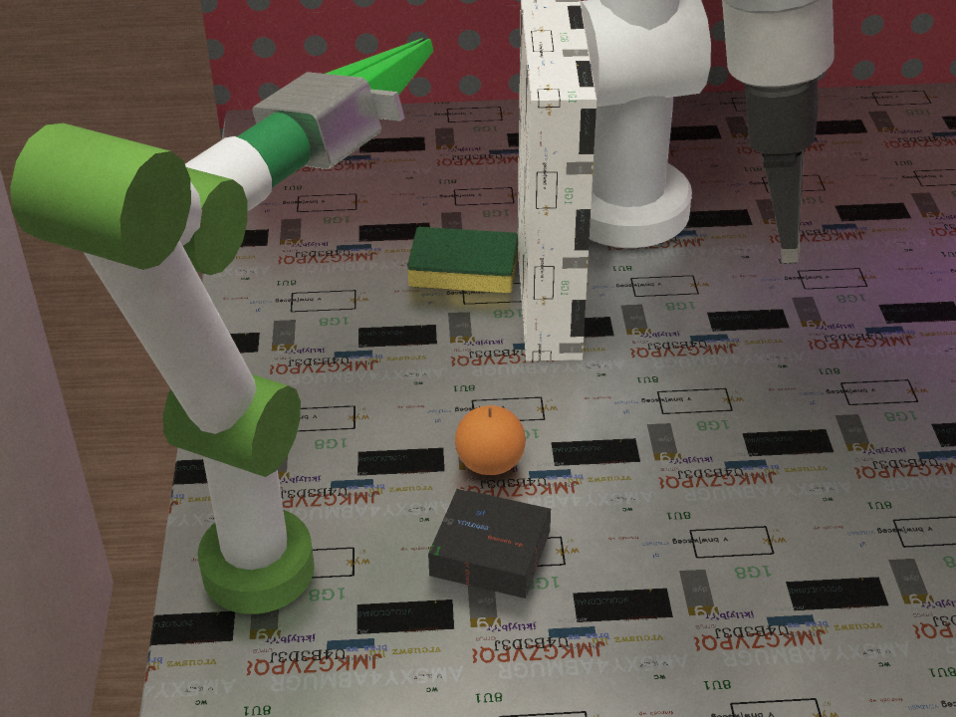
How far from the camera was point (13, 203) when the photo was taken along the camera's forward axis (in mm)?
786

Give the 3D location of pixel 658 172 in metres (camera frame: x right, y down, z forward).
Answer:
(0.186, -0.191, 1.441)

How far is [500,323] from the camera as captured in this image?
4.494ft

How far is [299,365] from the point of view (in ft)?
4.345

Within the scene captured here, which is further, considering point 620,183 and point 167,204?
point 620,183

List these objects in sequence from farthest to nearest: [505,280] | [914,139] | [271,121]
[914,139]
[505,280]
[271,121]

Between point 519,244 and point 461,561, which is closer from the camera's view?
point 461,561

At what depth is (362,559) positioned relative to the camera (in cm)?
114.3

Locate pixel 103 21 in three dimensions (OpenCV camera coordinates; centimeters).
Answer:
(-98.4, -88.5, 368.1)

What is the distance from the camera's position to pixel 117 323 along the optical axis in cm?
274.0

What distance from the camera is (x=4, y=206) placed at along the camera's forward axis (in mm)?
1742

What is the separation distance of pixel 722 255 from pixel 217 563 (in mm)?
636

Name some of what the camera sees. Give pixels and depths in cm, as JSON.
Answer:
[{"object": "box", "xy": [490, 543], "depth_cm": 111.7}]

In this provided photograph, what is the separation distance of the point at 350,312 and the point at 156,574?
1.036 metres

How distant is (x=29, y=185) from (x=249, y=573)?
412 mm

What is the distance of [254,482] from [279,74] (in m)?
0.751

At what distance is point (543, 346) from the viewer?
131.4 centimetres

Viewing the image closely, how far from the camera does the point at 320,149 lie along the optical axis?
41.14 inches
